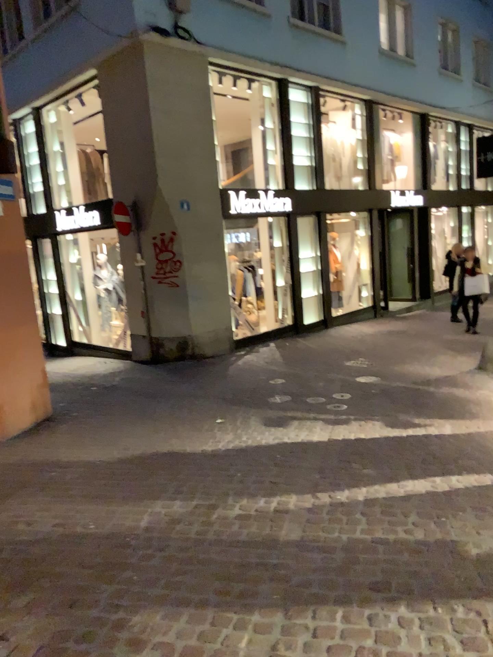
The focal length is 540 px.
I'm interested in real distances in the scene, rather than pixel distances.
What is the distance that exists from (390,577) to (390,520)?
55 centimetres

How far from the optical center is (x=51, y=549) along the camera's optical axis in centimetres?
297

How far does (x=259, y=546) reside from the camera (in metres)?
2.86

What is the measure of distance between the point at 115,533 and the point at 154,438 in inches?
66.9

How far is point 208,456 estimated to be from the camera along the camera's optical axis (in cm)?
431

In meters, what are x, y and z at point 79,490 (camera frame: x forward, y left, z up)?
(3.77, 1.15, -1.17)

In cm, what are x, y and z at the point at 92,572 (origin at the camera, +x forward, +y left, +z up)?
(271, 76, -126)

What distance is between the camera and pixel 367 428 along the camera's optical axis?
4730 mm

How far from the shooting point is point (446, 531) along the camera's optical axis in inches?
112

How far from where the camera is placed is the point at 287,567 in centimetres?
265

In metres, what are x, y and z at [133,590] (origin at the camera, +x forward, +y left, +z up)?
(2.54, 0.52, -1.26)

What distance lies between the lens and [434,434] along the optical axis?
14.7 feet

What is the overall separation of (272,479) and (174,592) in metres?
1.37

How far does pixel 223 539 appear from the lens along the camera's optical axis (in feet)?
9.75

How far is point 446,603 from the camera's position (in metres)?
2.27
